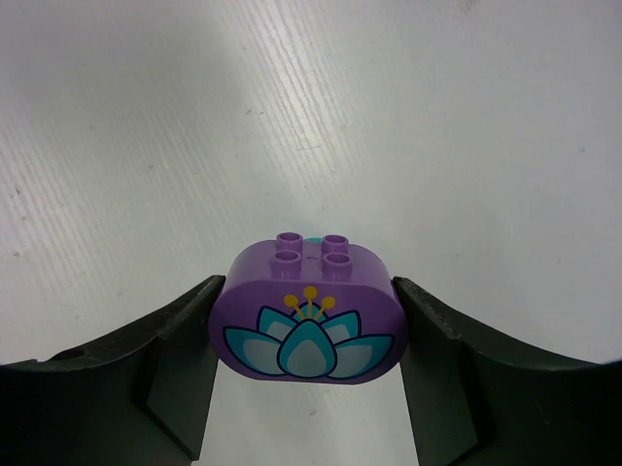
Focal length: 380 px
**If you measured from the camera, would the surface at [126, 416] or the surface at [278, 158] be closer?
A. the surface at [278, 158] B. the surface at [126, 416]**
B

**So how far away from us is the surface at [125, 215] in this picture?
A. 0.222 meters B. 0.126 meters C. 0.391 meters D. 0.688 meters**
A

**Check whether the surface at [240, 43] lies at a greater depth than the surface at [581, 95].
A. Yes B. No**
B

